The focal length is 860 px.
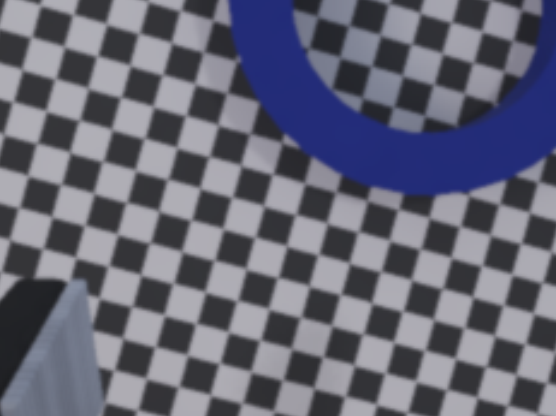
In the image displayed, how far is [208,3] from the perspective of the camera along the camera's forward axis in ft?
0.838

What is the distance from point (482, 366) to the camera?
10.32 inches

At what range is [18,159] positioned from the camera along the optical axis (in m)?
0.260

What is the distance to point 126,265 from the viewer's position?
26.2 centimetres

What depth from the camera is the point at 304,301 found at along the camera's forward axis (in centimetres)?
26.2

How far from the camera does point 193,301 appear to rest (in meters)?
0.262

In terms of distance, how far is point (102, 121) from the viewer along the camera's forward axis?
0.848 feet
